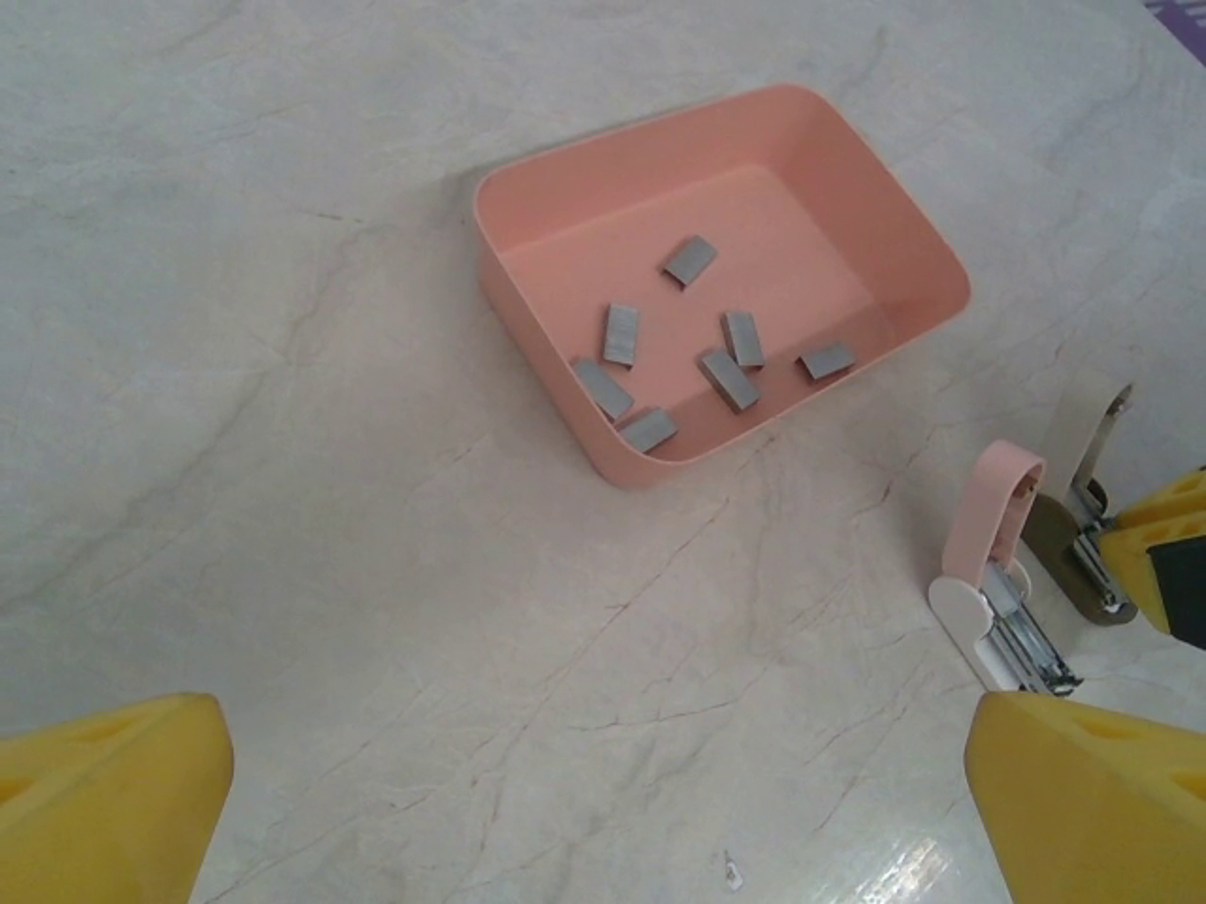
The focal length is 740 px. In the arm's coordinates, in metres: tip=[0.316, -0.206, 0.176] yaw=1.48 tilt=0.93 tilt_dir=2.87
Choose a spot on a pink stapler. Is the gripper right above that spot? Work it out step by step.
Pink stapler: pixel (982, 592)
Spot straight below the gripper: (475, 780)
Gap right in the image ≈ 0.180 m
Gap up in the image ≈ 0.064 m
Image right, in the arm's axes = (cos(yaw), sin(yaw)) = (cos(1.48), sin(1.48)) = (0.091, 0.996)
Image up, in the arm's axes = (-sin(yaw), cos(yaw)) = (-0.996, 0.091)
Move = gap right × image right + gap up × image up = 0.180 × (0.091, 0.996) + 0.064 × (-0.996, 0.091) = (-0.047, 0.185) m
Target = tip + move = (0.316, -0.206) + (-0.047, 0.185) = (0.269, -0.021) m
Length of the move = √((-0.047)² + 0.185²) = 0.191 m
Lined up (within 0.02 m)? 0.191 ≥ 0.02, so no
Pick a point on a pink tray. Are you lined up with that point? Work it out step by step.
Pink tray: pixel (831, 253)
Spot straight below the gripper: (475, 780)
Gap right in the image ≈ 0.153 m
Gap up in the image ≈ 0.231 m
Image right, in the arm's axes = (cos(yaw), sin(yaw)) = (cos(1.48), sin(1.48)) = (0.091, 0.996)
Image up, in the arm's axes = (-sin(yaw), cos(yaw)) = (-0.996, 0.091)
Move = gap right × image right + gap up × image up = 0.153 × (0.091, 0.996) + 0.231 × (-0.996, 0.091) = (-0.216, 0.173) m
Target = tip + move = (0.316, -0.206) + (-0.216, 0.173) = (0.100, -0.033) m
Length of the move = √((-0.216)² + 0.173²) = 0.277 m
Lined up (within 0.02 m)? 0.277 ≥ 0.02, so no
